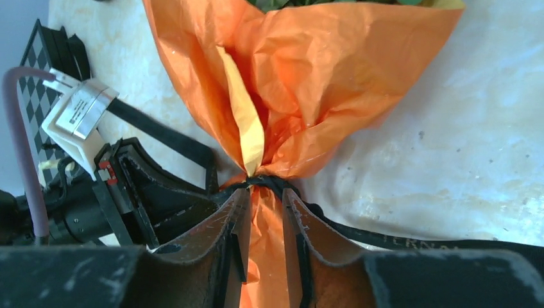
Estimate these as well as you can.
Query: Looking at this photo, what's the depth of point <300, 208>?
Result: 11.0 centimeters
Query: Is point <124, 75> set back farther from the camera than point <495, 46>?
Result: yes
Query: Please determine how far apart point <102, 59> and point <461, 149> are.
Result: 51.0 centimeters
